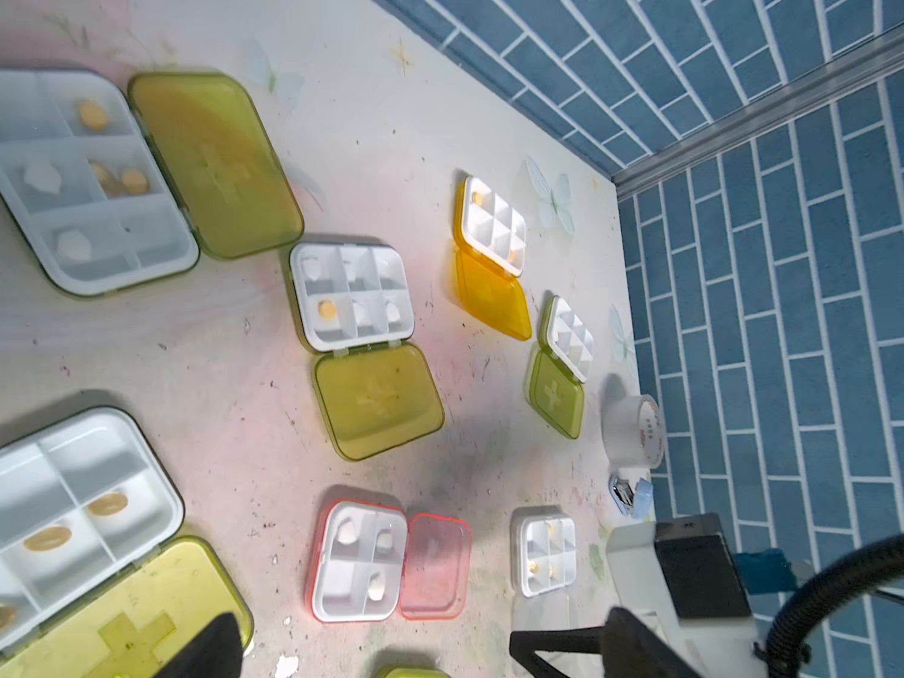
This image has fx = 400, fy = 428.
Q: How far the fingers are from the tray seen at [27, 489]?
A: Around 18.2 cm
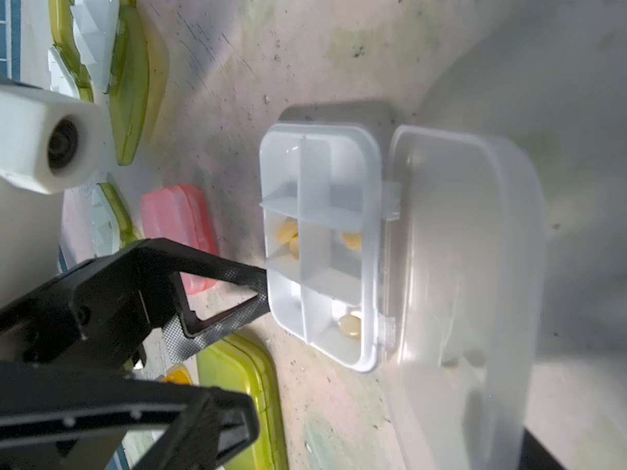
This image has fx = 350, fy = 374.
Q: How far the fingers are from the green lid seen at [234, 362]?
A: Around 13.9 cm
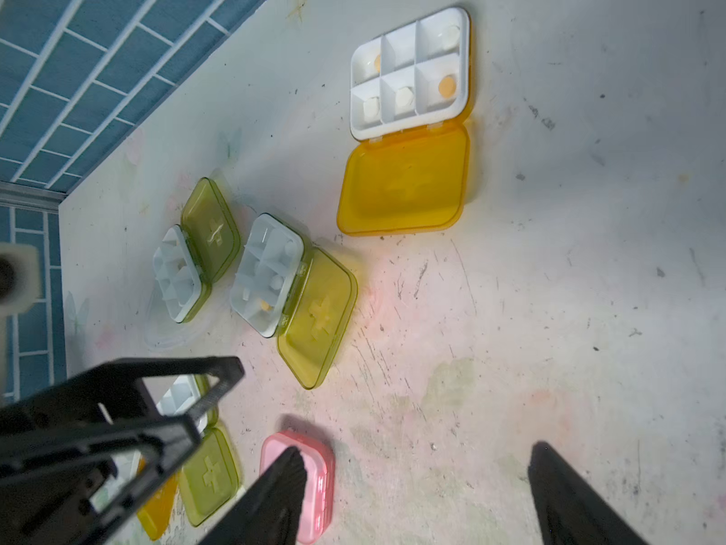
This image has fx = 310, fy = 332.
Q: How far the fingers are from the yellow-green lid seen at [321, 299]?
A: Around 18.8 cm
